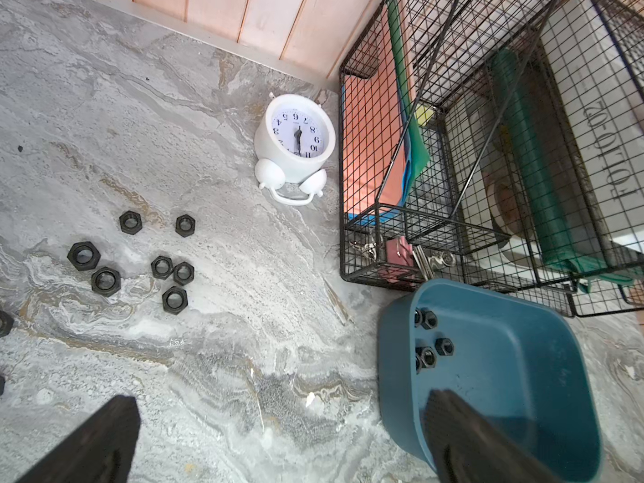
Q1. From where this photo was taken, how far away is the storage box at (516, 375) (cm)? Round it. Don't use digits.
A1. thirty-eight centimetres

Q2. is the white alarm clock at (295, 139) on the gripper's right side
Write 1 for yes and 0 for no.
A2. 1

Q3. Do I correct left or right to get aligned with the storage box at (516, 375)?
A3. right

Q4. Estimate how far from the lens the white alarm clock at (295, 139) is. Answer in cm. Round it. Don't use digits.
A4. thirty-five centimetres

